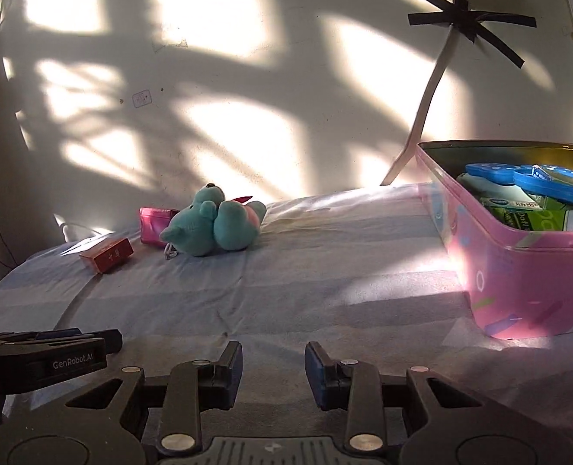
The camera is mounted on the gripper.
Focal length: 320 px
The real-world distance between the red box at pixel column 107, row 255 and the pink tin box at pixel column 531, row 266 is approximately 426 mm.
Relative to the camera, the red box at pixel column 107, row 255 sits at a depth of 365 mm.
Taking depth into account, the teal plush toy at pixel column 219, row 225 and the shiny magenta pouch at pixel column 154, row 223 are 141 mm apart.
